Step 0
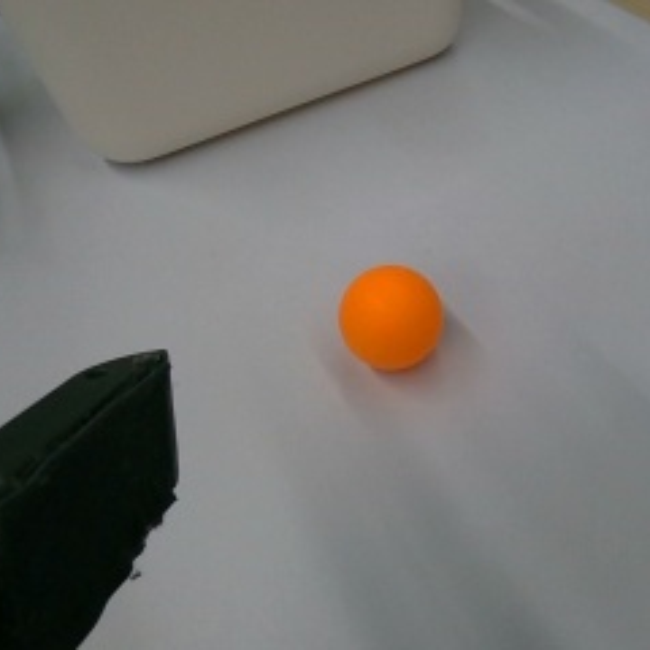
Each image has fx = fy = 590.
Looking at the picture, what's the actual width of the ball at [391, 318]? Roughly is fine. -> 4 centimetres
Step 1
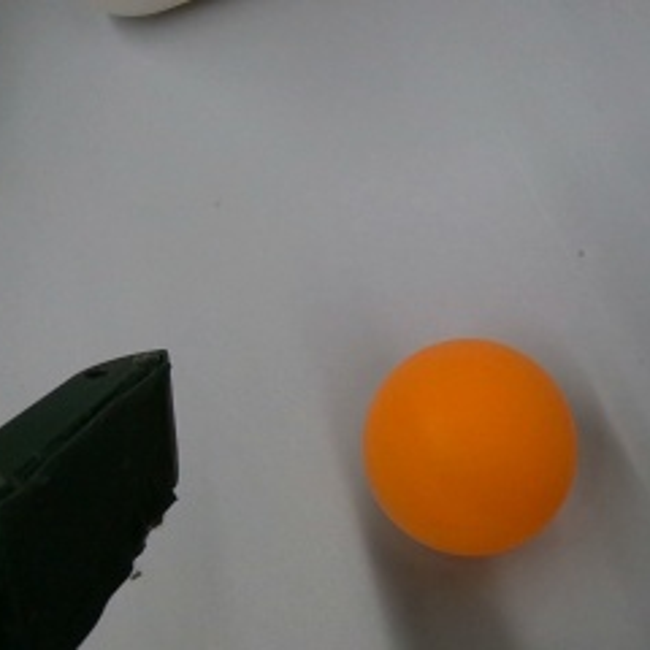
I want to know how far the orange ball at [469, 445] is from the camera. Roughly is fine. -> 10 centimetres
